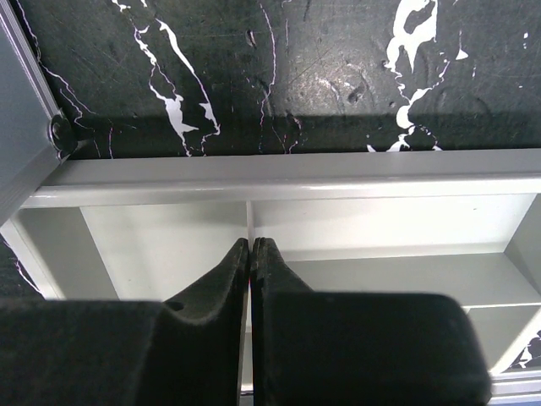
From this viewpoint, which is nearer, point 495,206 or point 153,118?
point 153,118

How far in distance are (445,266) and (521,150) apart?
2.55 inches

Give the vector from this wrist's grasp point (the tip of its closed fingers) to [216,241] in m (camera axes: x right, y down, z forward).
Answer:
(-0.019, 0.001, 0.014)

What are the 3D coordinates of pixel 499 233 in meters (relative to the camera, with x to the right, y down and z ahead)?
(0.116, 0.014, 0.168)

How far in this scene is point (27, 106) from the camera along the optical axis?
0.108 metres

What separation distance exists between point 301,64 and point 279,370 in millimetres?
113

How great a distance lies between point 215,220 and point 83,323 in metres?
0.124

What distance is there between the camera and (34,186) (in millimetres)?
109

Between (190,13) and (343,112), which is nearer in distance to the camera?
(190,13)

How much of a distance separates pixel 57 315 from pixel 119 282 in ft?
0.525

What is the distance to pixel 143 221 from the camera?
153mm

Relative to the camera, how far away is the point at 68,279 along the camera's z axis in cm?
14.4

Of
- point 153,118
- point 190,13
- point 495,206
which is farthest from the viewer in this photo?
point 495,206

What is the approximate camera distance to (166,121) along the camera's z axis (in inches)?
5.15

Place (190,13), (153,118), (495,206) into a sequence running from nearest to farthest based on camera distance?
(190,13)
(153,118)
(495,206)

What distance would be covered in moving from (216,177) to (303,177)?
32 millimetres

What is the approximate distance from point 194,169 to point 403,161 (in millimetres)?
83

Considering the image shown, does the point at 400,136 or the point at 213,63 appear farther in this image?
the point at 400,136

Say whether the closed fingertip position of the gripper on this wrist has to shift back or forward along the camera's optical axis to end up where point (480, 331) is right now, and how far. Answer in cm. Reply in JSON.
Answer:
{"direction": "forward", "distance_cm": 4.1}

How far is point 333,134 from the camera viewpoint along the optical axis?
0.452ft

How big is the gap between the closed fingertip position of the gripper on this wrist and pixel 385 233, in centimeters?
6.7

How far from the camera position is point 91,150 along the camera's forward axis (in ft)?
0.447

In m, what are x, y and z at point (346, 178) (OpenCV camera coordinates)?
(0.028, -0.010, 0.122)

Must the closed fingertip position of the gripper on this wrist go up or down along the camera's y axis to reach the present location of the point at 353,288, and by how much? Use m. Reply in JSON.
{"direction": "down", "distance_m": 0.023}

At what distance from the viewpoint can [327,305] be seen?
3.4 cm

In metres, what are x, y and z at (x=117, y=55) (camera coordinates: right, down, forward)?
(-0.054, -0.053, 0.115)

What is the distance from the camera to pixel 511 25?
0.116 metres
